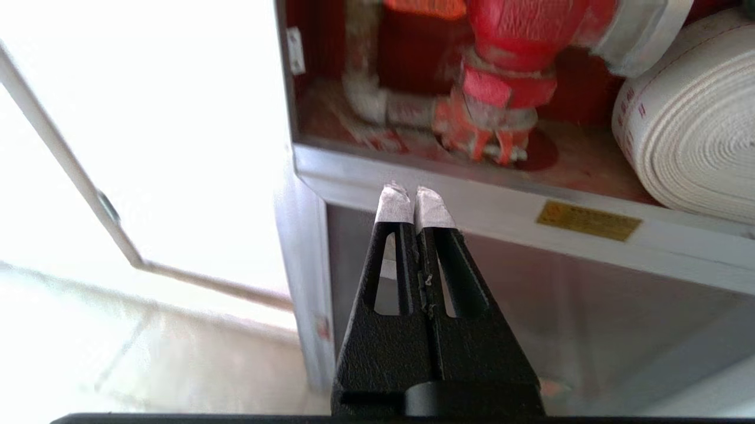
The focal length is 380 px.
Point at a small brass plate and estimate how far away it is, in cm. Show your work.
Location: (587, 220)
Edges: (541, 211), (634, 231)
Span in pixels = √((634 - 541)² + (231 - 211)²) = 95 px
Physical span ≈ 9.1 cm
Depth = focal length · physical span / span in pixels = 380 · 9.1 / 95 = 36.4 cm
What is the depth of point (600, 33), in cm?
30.9
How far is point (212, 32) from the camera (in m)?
0.578
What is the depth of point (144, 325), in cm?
125.4
